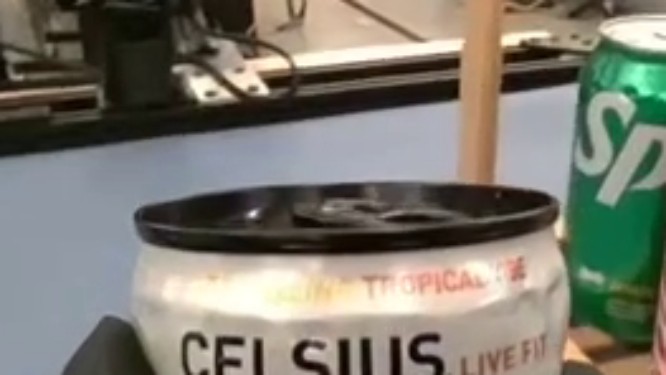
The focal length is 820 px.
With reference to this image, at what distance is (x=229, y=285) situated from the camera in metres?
0.085

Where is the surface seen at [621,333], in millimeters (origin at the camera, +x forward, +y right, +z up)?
(318, 116, -59)

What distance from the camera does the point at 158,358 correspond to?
3.53 inches

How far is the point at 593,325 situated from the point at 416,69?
1.187ft

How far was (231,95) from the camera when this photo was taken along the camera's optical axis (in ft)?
1.977

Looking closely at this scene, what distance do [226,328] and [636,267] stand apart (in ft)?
0.847

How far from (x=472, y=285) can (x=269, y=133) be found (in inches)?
19.95

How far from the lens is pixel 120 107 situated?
58.3 cm

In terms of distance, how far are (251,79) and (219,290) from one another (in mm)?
542

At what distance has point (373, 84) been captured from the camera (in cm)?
62.9

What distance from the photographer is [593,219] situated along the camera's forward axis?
31.4 cm

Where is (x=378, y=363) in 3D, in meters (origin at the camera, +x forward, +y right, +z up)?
(0.081, 0.005, -0.018)

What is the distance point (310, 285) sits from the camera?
8.2 centimetres

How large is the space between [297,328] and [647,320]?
10.67 inches

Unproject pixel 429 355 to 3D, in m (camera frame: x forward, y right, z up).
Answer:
(0.082, 0.010, -0.017)

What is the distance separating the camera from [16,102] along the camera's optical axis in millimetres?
584

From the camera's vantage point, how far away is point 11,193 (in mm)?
498
